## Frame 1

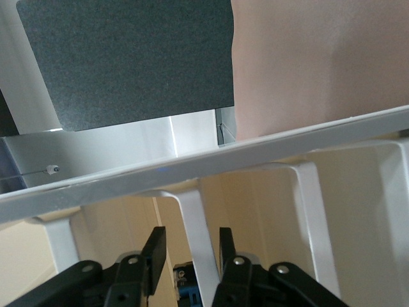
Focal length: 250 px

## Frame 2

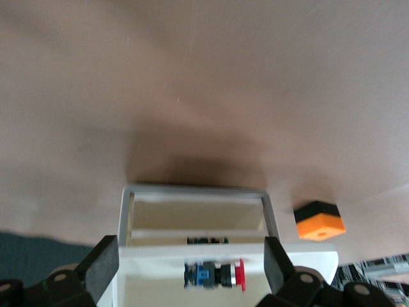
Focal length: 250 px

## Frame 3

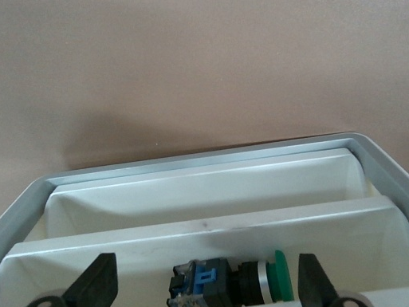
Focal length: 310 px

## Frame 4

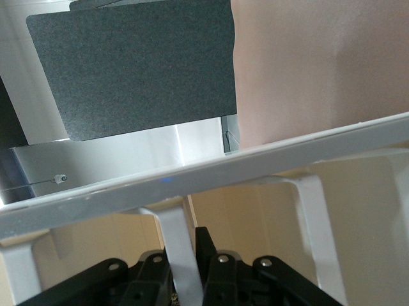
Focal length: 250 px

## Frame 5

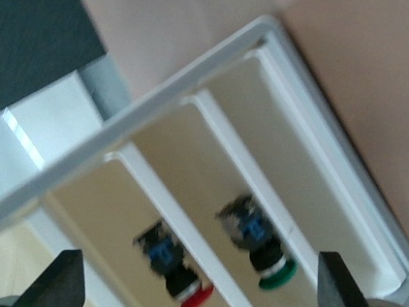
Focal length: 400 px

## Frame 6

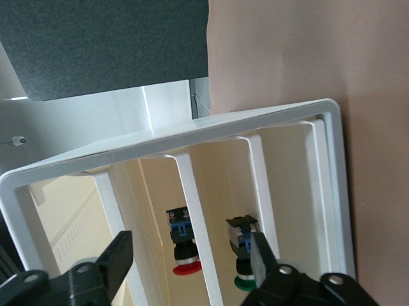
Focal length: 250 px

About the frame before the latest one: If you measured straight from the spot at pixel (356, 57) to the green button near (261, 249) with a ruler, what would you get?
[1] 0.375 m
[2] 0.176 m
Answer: 2
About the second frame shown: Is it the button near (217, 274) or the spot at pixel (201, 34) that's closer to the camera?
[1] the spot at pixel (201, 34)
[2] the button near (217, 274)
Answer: 1
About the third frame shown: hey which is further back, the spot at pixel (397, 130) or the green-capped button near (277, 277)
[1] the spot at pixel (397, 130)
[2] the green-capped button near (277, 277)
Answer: 1
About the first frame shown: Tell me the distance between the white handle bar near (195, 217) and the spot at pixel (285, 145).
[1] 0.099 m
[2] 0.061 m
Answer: 2
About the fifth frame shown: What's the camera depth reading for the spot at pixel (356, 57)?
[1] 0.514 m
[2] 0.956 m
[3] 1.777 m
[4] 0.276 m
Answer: 4
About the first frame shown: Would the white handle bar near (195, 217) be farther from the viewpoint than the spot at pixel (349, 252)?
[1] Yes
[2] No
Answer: 2
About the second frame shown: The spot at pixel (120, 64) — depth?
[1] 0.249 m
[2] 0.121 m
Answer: 1
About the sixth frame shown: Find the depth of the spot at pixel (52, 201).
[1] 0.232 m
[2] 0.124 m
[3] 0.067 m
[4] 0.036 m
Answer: 1
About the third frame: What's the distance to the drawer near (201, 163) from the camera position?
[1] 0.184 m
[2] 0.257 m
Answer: 2
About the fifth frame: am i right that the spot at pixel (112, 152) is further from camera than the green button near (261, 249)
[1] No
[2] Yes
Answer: 1
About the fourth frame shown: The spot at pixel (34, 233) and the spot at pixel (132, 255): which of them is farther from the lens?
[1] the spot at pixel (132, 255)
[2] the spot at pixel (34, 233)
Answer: 1
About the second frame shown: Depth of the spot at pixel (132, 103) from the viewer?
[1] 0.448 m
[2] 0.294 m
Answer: 2
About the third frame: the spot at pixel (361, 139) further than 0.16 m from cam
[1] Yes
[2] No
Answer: 1
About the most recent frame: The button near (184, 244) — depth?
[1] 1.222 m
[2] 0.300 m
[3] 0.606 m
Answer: 2
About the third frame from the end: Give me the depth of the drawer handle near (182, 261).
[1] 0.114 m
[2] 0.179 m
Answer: 1
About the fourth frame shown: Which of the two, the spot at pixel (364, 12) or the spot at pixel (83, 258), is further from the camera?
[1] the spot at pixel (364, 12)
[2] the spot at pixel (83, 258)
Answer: 1
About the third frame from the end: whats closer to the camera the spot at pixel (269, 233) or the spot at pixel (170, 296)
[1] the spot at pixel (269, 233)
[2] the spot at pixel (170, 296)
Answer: 2
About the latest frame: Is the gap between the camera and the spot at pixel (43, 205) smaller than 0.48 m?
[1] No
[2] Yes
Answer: 2
